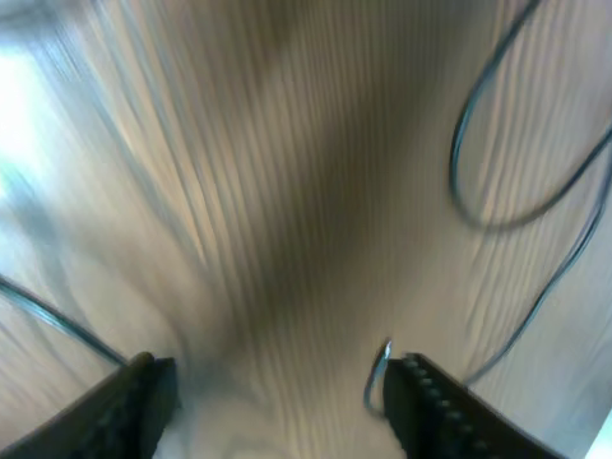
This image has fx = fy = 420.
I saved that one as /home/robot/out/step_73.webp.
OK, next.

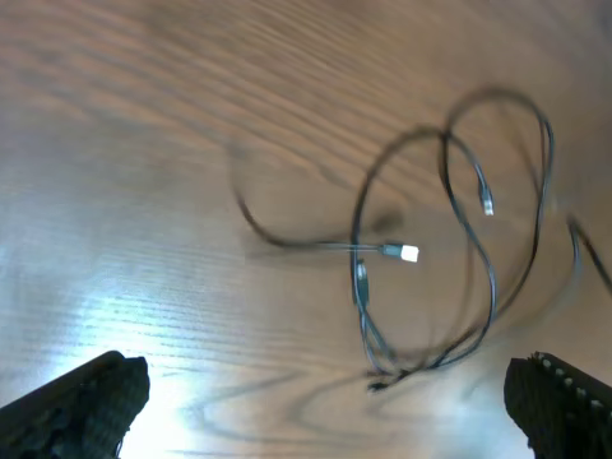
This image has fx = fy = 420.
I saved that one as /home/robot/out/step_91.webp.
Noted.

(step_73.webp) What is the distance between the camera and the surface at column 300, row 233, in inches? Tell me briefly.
Maybe 9.2 in.
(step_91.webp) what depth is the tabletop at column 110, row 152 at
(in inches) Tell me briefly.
Estimated at 11.3 in.
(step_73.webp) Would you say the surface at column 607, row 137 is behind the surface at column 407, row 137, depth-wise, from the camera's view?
yes
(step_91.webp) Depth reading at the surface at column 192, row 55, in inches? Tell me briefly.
Maybe 11.5 in.
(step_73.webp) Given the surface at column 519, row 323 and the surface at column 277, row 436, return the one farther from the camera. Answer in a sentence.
My answer is the surface at column 519, row 323.
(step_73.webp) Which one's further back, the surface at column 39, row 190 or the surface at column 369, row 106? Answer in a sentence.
The surface at column 369, row 106 is farther.
